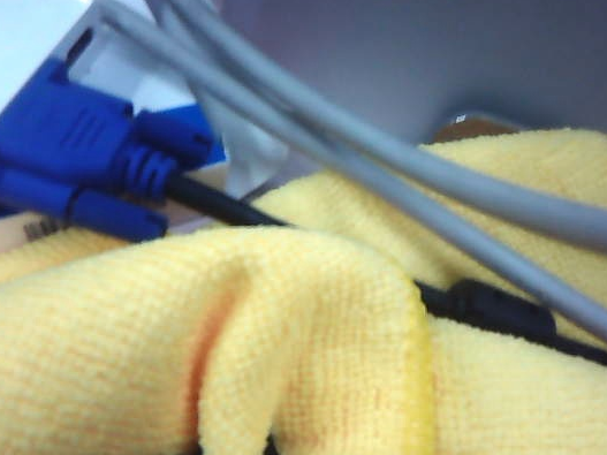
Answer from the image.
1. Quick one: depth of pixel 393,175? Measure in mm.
Pixel 393,175 sits about 116 millimeters away.
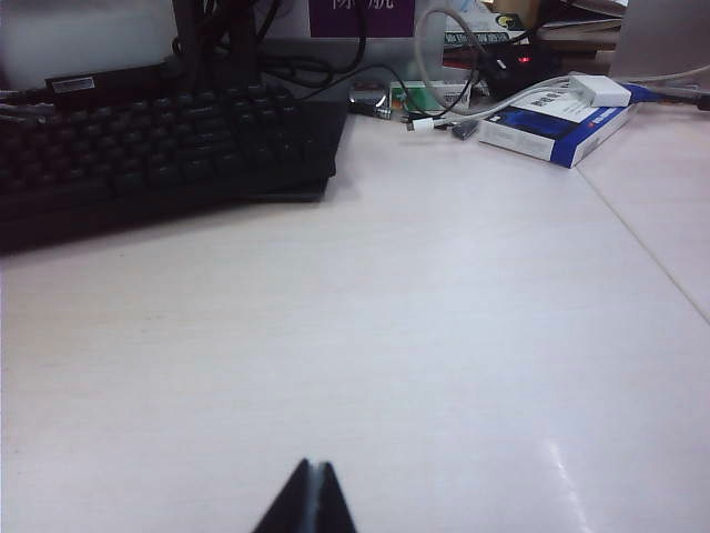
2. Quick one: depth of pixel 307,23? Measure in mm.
Pixel 307,23 sits about 521 millimeters away.
